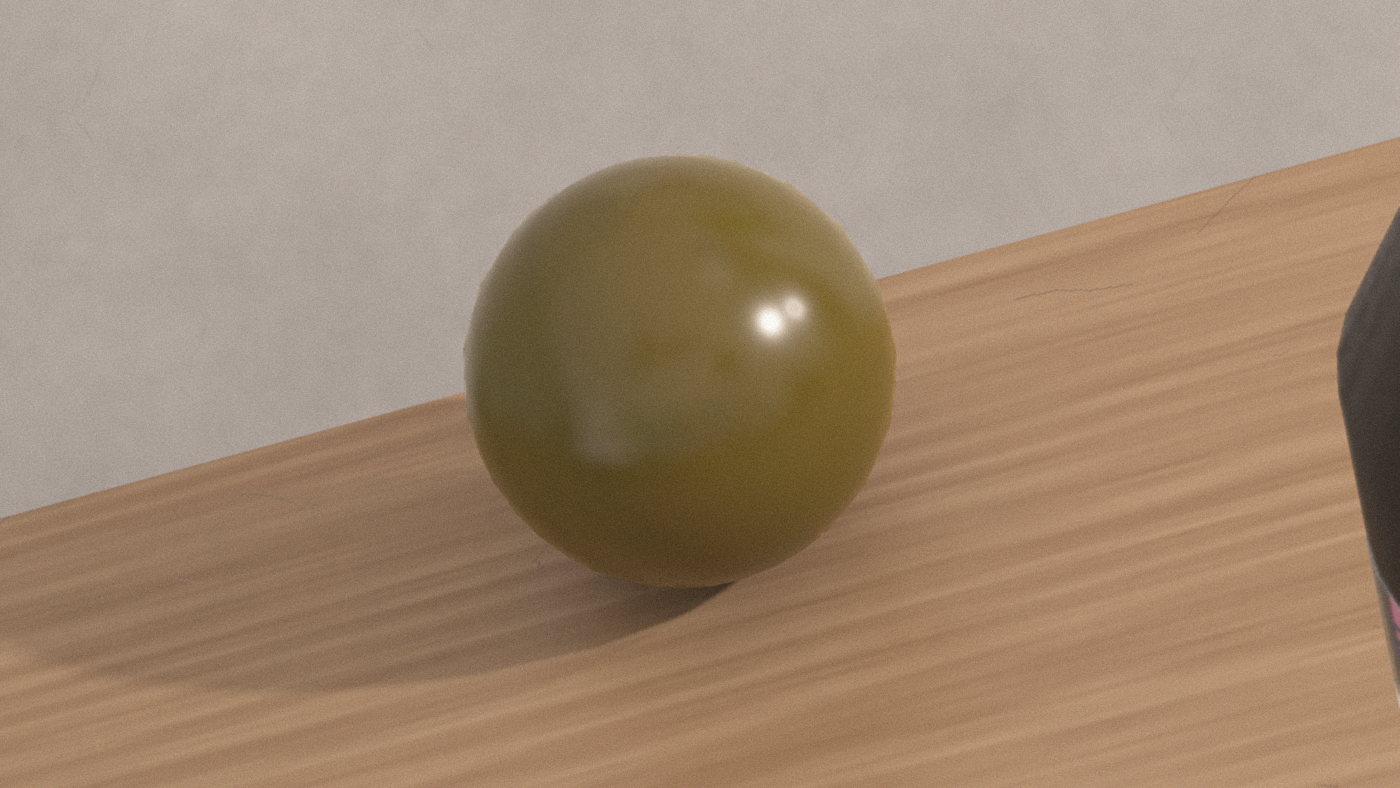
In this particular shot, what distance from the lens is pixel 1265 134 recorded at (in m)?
1.023

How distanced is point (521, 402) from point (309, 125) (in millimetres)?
365

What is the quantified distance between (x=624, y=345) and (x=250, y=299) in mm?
398

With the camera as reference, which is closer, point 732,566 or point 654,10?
point 732,566

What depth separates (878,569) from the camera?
2.157 feet

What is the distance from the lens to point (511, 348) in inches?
24.98

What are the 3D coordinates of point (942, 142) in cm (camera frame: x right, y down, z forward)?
(4.9, -5.1, 101.3)

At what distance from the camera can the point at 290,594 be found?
68.2 cm

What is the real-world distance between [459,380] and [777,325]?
0.410m

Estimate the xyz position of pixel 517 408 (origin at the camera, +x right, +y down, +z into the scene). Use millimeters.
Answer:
(-23, 2, 634)

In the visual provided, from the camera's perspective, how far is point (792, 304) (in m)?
0.630

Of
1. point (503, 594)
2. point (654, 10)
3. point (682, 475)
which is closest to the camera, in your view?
point (682, 475)

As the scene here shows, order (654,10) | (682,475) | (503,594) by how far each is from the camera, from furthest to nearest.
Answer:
(654,10) > (503,594) > (682,475)

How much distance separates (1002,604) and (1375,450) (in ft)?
0.636

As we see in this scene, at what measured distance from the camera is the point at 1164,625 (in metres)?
0.637

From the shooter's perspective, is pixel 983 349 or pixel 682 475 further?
pixel 983 349

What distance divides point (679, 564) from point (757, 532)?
0.037 feet

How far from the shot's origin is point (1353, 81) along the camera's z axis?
1.018 meters

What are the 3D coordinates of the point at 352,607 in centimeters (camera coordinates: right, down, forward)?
(-4.7, 2.9, 67.6)

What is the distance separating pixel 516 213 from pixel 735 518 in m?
0.383

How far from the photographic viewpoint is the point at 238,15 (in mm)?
972

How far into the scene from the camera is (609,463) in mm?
629
